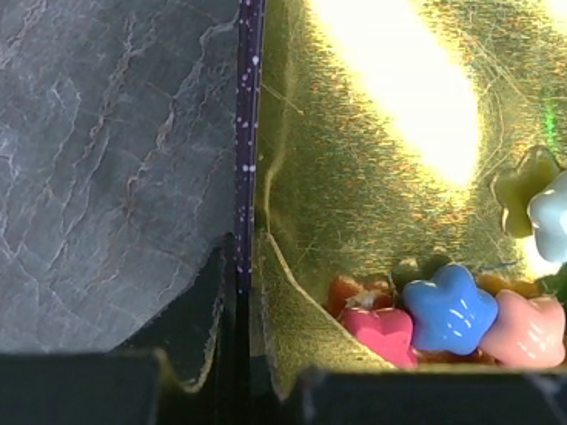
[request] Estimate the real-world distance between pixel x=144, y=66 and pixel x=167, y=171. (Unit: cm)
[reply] around 3.6 cm
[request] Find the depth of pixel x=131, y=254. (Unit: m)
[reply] around 0.209 m
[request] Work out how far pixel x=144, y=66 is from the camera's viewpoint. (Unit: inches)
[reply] around 7.6 in
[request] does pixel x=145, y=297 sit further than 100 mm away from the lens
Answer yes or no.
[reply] yes
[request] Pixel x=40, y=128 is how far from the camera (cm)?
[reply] around 20.2 cm
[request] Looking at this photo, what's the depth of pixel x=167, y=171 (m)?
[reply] around 0.201 m
